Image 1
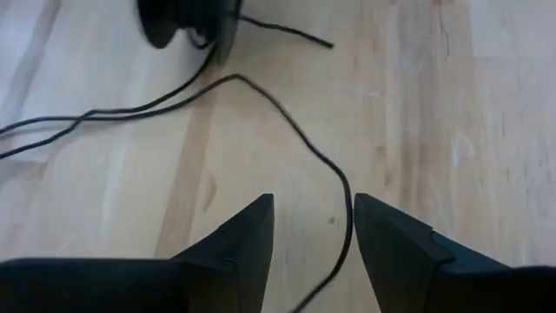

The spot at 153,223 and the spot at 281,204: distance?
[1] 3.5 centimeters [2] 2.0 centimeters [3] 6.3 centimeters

[3]

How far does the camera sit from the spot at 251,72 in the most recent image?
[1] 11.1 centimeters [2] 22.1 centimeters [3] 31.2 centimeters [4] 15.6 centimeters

[4]

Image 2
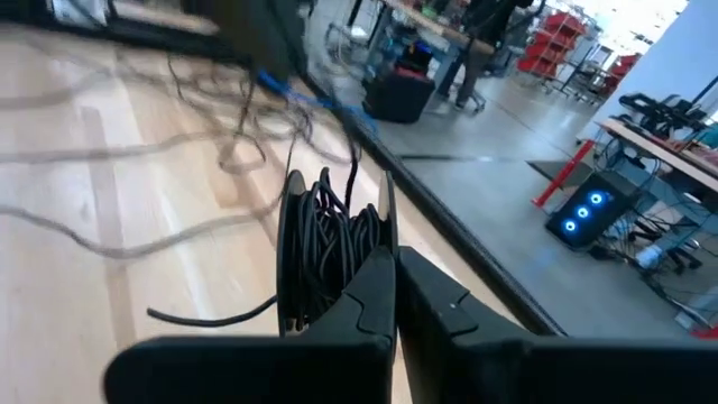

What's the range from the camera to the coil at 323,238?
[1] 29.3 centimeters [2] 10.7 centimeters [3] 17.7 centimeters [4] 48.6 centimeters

[2]

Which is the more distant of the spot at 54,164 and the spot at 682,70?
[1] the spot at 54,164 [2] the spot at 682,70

[2]

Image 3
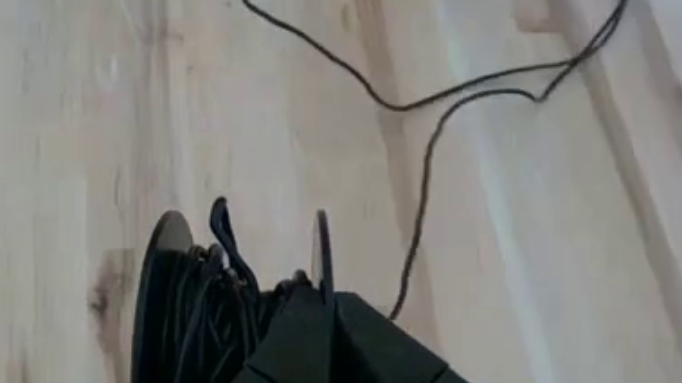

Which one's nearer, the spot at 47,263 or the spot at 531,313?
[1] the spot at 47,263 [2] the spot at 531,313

[1]

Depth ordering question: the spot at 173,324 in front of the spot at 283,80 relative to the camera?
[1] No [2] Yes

[2]

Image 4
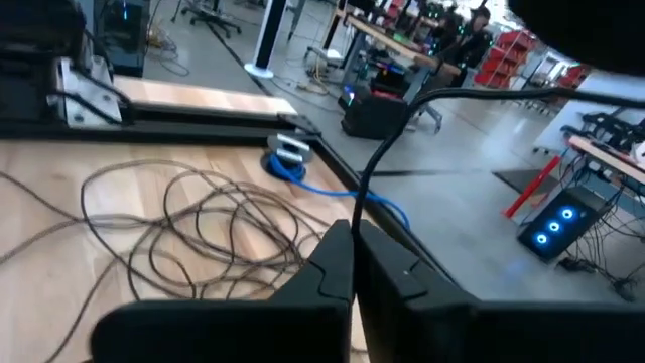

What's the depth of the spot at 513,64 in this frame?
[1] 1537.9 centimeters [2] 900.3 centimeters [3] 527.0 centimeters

[3]

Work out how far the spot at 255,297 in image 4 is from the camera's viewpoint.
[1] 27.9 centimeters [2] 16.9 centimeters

[1]

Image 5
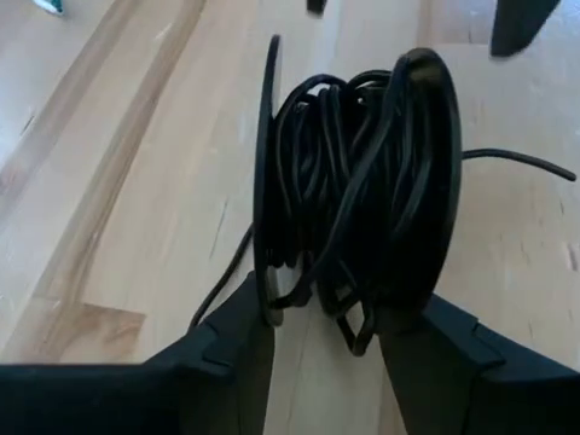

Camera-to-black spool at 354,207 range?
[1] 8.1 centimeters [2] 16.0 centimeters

[1]

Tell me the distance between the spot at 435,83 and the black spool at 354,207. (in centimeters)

2.8 centimeters

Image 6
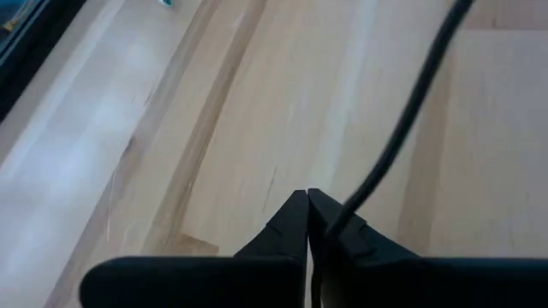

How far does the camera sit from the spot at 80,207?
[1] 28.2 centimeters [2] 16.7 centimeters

[2]

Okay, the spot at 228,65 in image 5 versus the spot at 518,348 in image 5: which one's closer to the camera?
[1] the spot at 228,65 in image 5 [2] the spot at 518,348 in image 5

[2]

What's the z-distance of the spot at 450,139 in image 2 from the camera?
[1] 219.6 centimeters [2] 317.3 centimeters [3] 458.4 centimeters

[2]

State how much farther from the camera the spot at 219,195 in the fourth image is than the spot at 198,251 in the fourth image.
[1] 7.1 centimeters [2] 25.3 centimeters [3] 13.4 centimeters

[1]

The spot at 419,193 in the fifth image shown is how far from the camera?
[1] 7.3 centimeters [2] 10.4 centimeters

[1]

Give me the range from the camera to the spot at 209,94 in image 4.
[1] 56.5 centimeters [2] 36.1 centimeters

[1]

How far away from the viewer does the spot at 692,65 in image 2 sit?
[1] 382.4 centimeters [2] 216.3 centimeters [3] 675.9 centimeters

[1]

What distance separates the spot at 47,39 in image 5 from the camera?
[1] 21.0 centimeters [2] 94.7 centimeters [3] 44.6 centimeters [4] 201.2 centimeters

[1]

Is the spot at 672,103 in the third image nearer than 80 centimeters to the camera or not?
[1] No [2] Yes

[2]

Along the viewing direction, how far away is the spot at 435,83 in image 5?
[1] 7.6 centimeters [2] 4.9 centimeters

[1]

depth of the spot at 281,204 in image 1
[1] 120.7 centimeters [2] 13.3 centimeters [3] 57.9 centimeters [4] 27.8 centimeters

[2]

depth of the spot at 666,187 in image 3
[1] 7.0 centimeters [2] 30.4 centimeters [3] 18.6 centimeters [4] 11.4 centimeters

[2]

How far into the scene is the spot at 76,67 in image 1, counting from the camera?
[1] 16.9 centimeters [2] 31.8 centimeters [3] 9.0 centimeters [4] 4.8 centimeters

[1]

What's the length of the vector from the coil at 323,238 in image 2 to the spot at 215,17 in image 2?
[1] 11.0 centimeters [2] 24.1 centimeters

[1]

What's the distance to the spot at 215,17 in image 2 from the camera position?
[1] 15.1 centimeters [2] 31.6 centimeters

[1]

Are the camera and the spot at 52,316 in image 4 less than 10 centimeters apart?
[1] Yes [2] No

[2]

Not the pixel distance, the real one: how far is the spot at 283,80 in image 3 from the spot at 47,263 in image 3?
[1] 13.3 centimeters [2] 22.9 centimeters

[1]

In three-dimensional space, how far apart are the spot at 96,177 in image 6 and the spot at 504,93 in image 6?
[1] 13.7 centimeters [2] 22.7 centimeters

[2]

